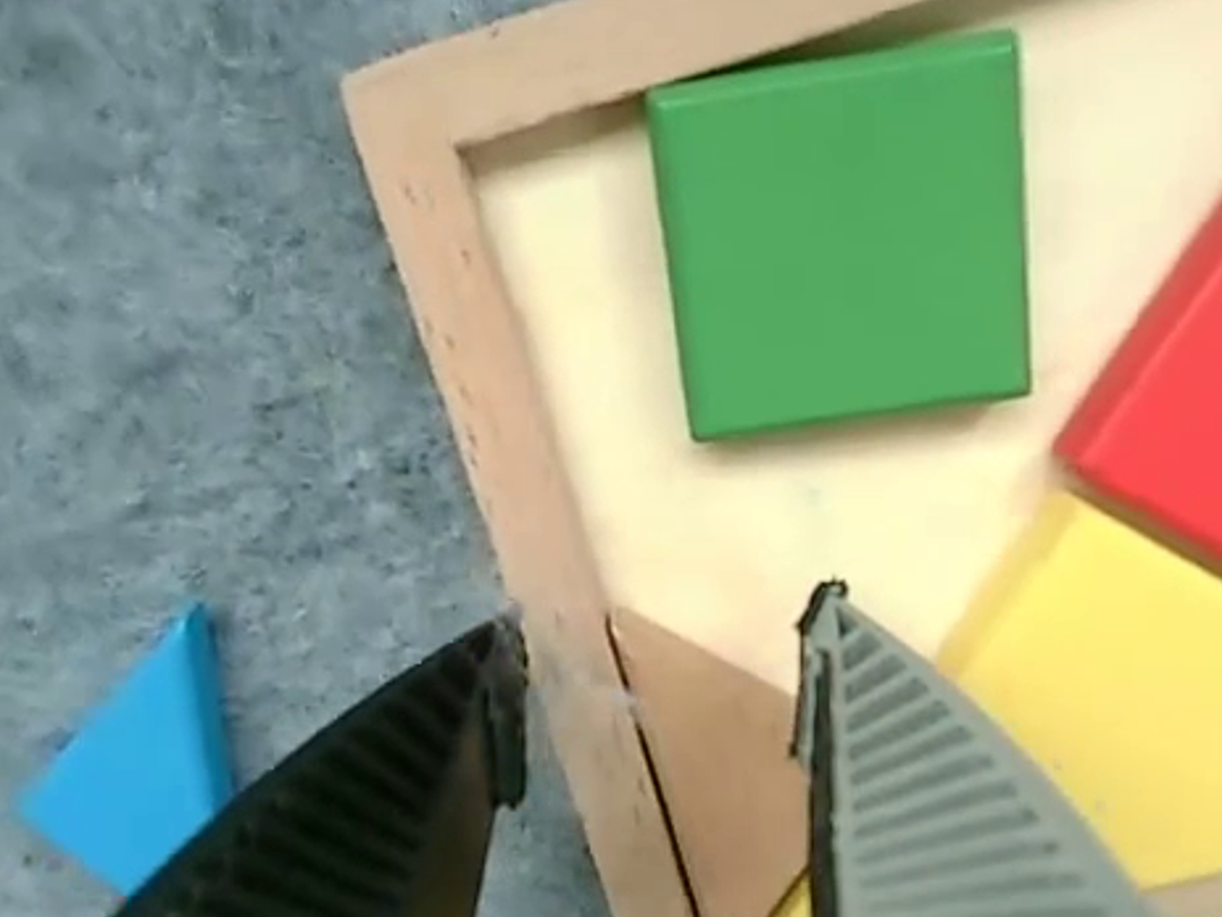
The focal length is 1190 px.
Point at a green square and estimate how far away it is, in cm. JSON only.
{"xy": [841, 235], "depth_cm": 11.7}
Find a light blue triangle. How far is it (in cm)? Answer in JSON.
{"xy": [146, 752], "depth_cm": 14.0}
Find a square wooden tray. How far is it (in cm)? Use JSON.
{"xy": [427, 277], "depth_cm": 12.2}
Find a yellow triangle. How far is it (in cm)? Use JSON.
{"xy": [1196, 715], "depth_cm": 13.2}
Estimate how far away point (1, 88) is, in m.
0.126
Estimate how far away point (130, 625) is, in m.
0.145
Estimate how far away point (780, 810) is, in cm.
13.8
